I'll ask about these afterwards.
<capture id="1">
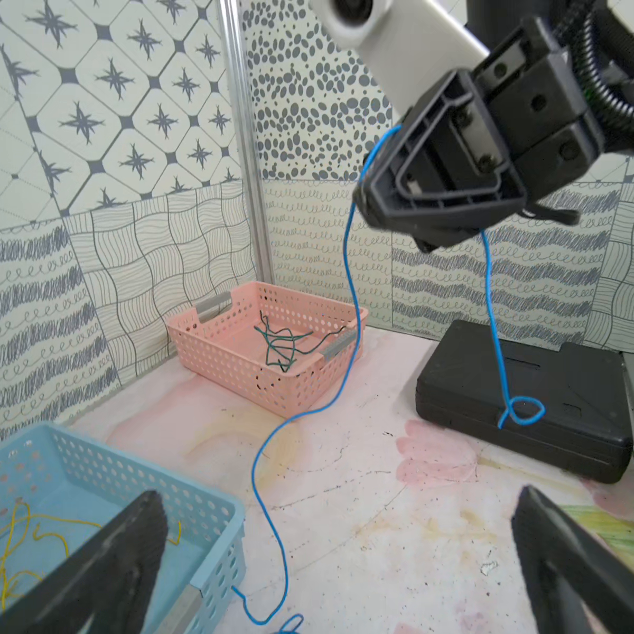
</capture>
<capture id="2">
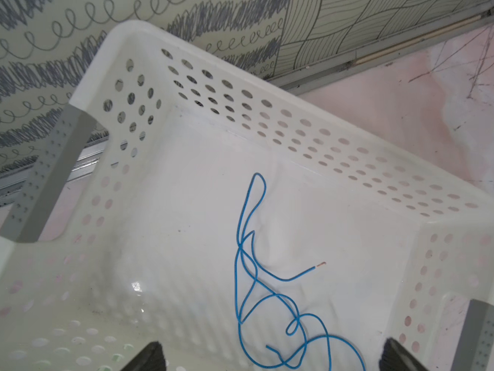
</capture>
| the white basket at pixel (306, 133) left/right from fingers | right 1.0 in |
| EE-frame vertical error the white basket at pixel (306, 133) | up 2.1 in |
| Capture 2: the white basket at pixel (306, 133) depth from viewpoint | 7.4 in |
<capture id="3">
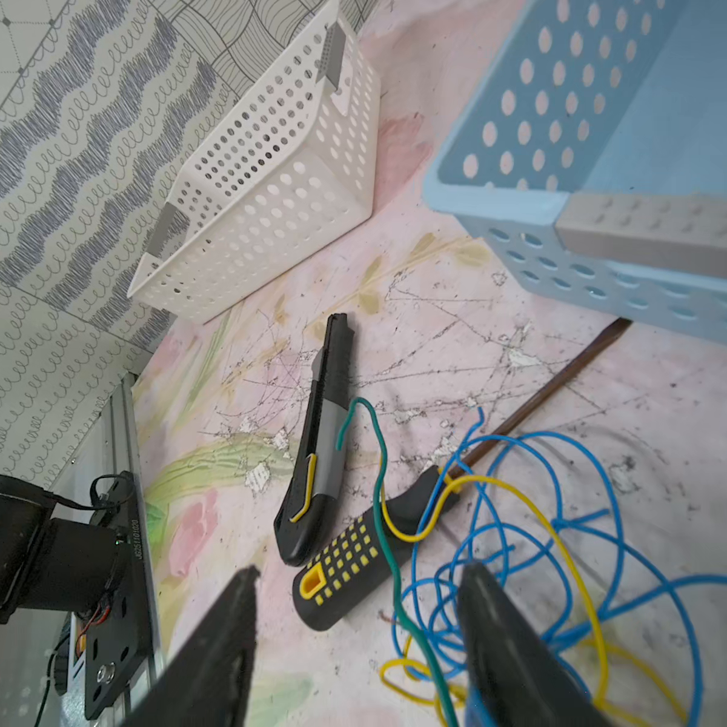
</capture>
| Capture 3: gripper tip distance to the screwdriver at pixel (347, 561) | 3.7 in |
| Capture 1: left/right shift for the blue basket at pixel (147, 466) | left 7.2 in |
